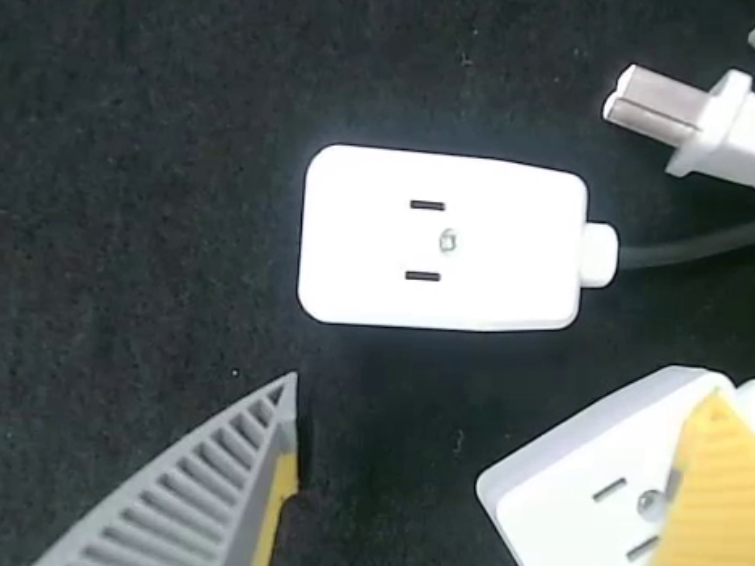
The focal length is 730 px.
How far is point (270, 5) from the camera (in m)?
0.141
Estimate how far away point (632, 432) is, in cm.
12.6
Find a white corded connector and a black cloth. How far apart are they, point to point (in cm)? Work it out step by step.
White corded connector: pixel (419, 240), depth ≈ 12.3 cm
Black cloth: pixel (96, 91), depth ≈ 14.1 cm
Difference across the image ≈ 6.7 cm
Depth difference = 14.1 − 12.3 = 1.8 cm
Distance = √(difference across the image² + depth difference²) = √(6.7² + 1.8²) = 6.9 cm
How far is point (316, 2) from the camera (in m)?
0.141
